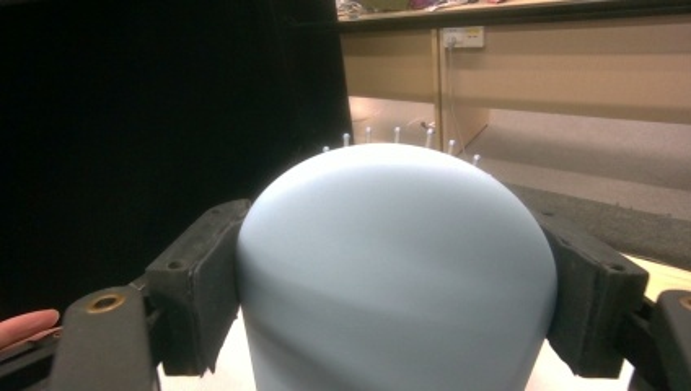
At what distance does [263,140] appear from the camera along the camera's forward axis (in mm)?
1489

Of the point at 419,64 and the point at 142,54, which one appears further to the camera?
the point at 419,64

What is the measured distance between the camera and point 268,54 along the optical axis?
4.518 feet

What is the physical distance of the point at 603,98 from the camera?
1.32 m

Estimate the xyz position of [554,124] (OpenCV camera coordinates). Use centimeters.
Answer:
(124.5, -42.0, 208.9)

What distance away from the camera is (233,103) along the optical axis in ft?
4.42

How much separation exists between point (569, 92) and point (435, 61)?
56.5 centimetres

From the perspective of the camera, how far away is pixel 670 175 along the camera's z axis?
154.1cm

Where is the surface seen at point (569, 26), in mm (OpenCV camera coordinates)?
(805, -604, 1260)

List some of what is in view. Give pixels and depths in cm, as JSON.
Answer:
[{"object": "hairbrush", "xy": [400, 269], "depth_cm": 7.3}]

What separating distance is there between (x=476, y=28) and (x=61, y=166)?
1.52m

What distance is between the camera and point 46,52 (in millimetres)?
895

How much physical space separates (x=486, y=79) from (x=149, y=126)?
1345mm

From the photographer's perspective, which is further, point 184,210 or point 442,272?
point 184,210

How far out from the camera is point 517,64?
1436mm

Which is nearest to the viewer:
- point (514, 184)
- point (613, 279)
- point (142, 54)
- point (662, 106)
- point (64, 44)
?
point (613, 279)

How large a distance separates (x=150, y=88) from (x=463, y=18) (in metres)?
0.97

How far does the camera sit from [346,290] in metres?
0.07
